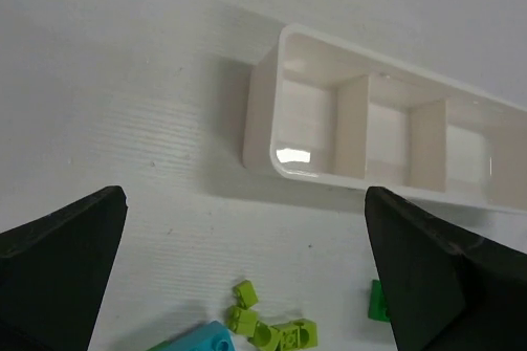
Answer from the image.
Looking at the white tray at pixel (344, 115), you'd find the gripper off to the left in this shot.
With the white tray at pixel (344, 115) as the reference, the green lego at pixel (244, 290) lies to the left in the picture.
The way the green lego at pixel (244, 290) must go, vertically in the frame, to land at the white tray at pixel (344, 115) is up.
